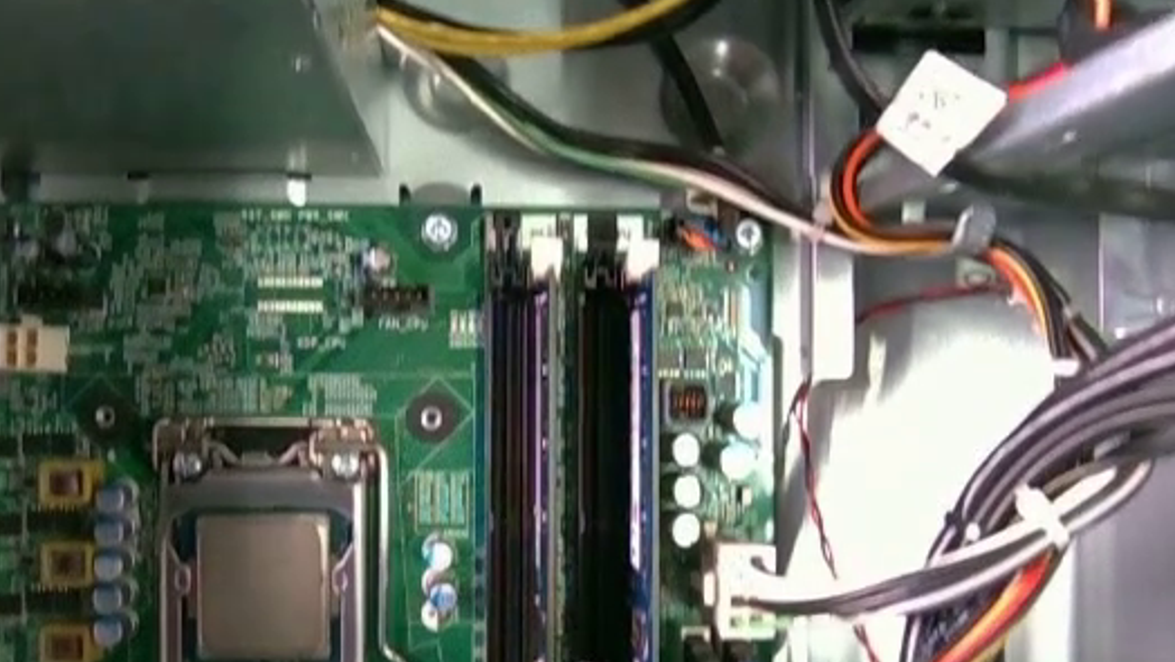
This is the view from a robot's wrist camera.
### Ranking the green circuit board and the white tag by distance from the camera, which comes out farther?
The more distant is the green circuit board.

### Calculate the distance from the green circuit board near (128, 274) to the white tag near (945, 108).
About 171 millimetres, straight-line.

### How far does the silver square processor lie from the point of view of this shot?
Looks like 200 millimetres.

### How wide is the white tag from the gripper's point of view?
About 13 millimetres across.

